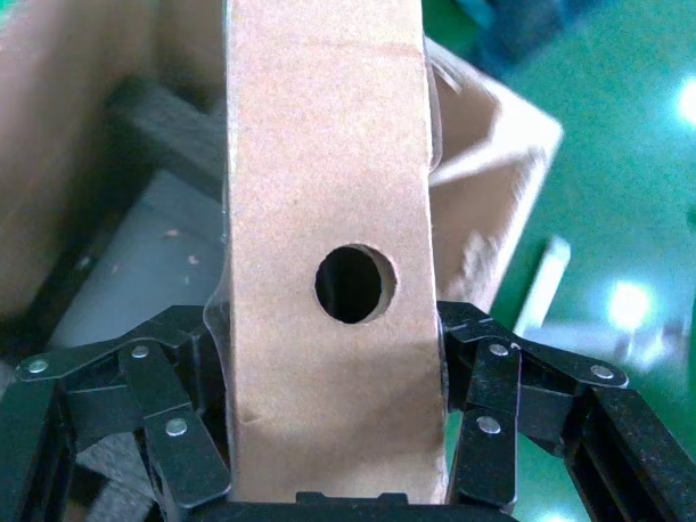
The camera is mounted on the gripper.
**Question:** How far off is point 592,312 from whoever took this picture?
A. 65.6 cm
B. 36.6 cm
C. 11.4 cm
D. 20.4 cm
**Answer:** A

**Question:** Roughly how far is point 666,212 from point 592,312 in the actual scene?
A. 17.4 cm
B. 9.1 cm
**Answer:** A

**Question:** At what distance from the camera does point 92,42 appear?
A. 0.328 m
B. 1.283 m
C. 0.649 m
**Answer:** A

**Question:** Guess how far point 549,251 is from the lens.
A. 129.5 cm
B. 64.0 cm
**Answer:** B

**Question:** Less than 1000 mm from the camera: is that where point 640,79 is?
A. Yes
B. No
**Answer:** A

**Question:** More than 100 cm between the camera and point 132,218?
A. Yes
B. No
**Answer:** B

